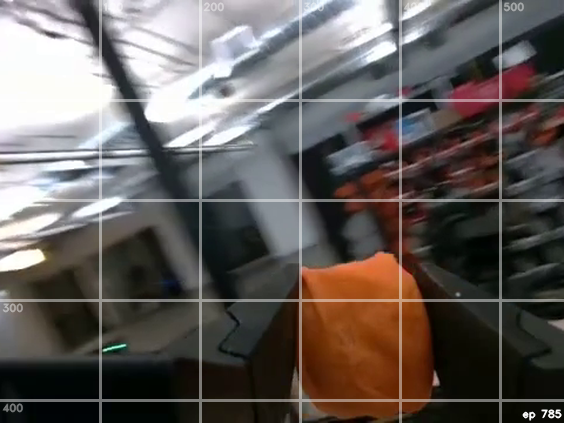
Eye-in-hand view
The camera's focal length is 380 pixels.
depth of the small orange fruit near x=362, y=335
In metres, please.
Around 0.09 m.
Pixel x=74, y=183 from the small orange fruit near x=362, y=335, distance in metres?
Around 4.97 m.
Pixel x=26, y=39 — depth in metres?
Around 2.65 m.
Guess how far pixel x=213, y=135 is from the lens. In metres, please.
Around 4.68 m.
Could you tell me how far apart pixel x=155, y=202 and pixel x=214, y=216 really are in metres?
Around 0.72 m.
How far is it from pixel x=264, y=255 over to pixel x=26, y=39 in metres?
Around 3.12 m.
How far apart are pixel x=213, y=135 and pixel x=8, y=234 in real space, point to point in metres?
Around 2.51 m.
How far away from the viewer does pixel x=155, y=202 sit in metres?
Around 4.65 m.
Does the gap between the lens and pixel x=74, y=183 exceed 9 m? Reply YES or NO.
NO.
